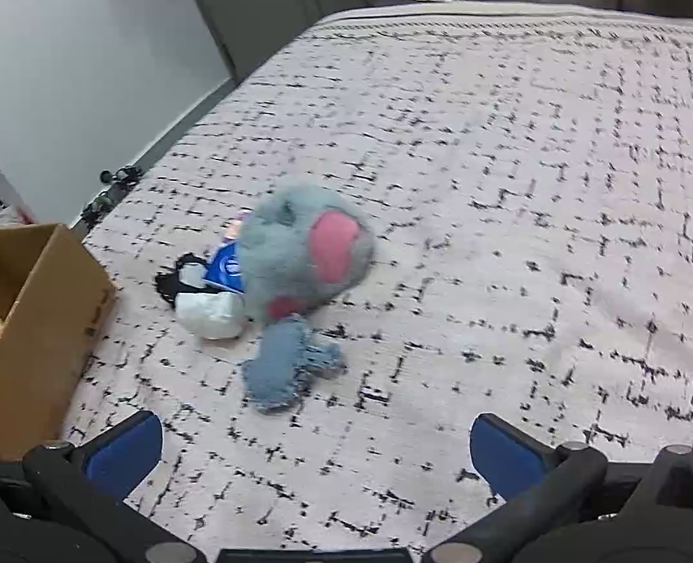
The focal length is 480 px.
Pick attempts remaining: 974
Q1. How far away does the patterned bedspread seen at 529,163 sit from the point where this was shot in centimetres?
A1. Approximately 36.7 centimetres.

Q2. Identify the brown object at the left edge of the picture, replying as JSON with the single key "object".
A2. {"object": "cardboard box"}

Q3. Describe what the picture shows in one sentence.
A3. A gripper with blue pads reaches over a white cloth with black dash-like marks, where a fluffy grey-blue item with pink patches lies in a small pile with other soft-looking items, near a cardboard box.

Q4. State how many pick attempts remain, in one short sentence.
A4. There are 974 pick attempts remaining.

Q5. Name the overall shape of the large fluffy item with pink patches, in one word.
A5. Round

